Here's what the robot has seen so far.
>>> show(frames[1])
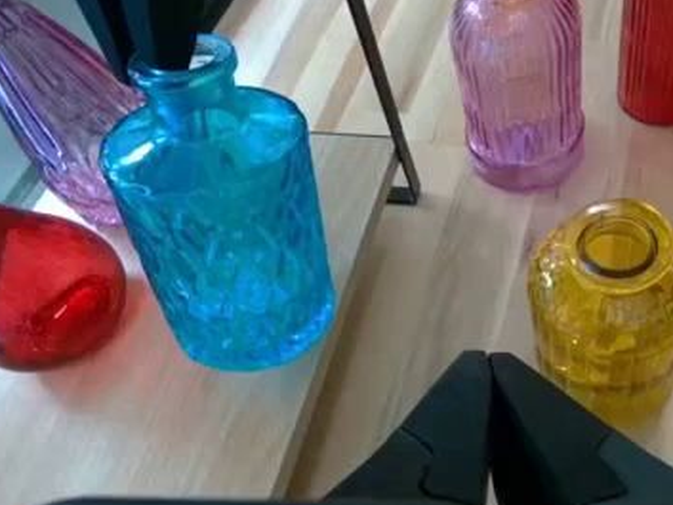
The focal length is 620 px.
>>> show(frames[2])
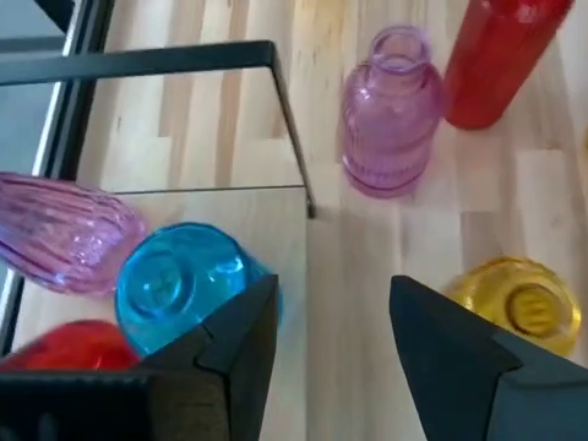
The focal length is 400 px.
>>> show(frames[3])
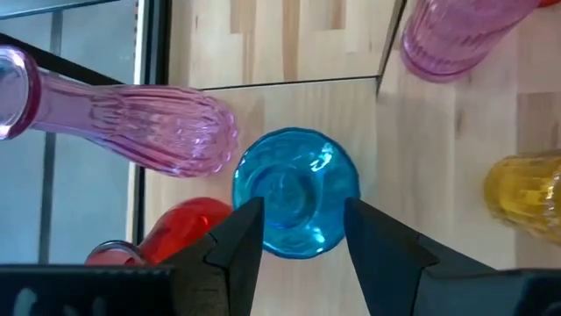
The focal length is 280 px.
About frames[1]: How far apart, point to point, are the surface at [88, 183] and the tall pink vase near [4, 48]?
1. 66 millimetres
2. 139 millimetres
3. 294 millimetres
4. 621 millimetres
1. 66 millimetres
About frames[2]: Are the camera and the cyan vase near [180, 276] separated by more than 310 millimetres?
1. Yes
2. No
2. No
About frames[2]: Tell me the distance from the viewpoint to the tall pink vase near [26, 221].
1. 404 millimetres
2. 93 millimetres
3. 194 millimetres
3. 194 millimetres
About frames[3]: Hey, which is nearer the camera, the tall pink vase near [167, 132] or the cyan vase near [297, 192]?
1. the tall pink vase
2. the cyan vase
2. the cyan vase
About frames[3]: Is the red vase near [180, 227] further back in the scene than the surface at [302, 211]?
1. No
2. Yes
2. Yes
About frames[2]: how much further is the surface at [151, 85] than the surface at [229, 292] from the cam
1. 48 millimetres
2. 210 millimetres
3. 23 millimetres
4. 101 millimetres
2. 210 millimetres
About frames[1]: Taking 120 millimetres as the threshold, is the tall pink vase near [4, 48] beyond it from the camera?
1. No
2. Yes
2. Yes
